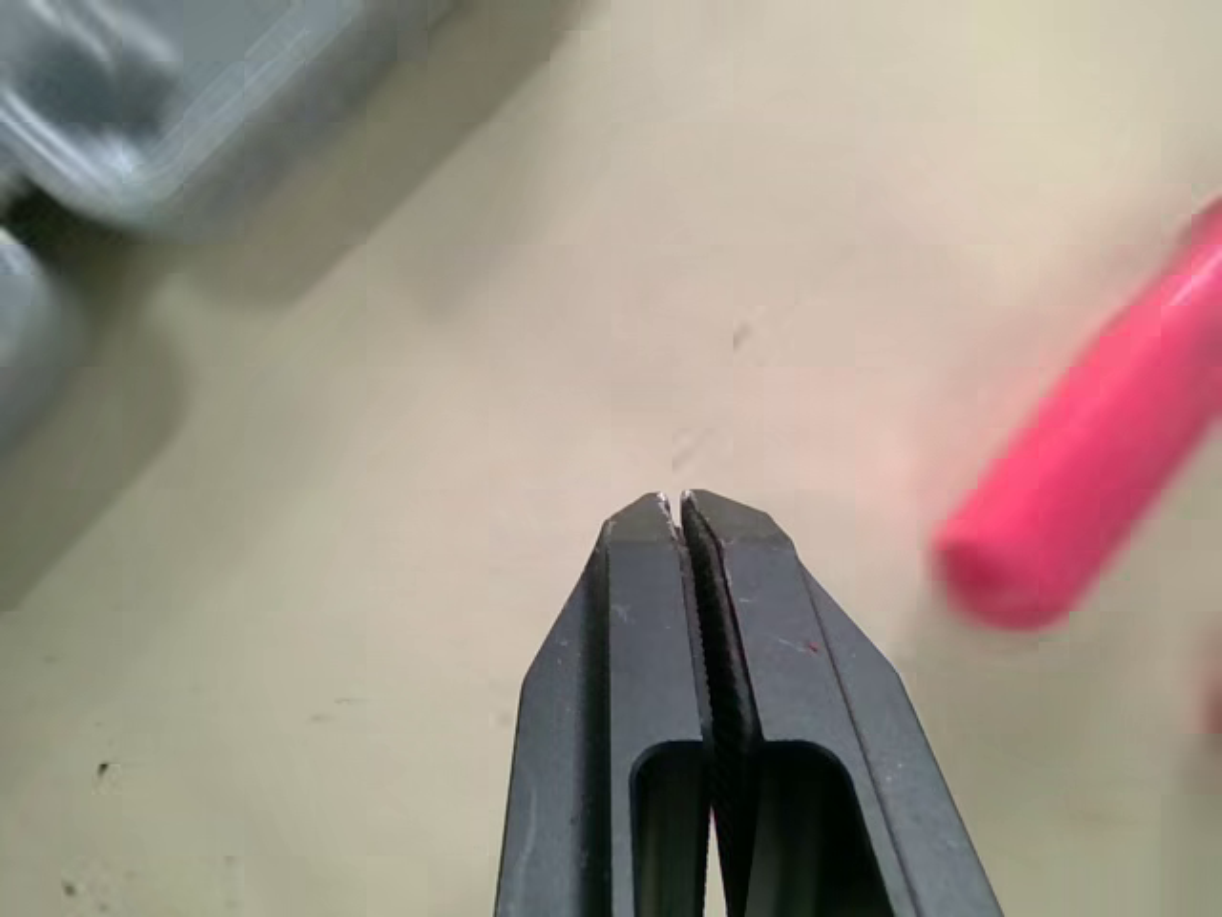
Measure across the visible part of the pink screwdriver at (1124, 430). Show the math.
Real size ≈ 2.2 cm
Edge pixels: (1059, 379), (1175, 470)
Size in the image = sqrt((1175 - 1059)^2 + (470 - 379)^2) = 147 px
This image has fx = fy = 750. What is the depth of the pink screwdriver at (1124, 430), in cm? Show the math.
Distance from the camera = focal length * real size / size in the image = 750 * 2.2 / 147 = 11.2 cm
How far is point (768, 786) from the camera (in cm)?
6.1
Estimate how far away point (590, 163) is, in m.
0.128
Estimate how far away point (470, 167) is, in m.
0.126
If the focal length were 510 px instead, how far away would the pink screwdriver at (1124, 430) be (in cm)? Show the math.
Distance from the camera = focal length * real size / size in the image = 510 * 2.2 / 147 = 7.6 cm
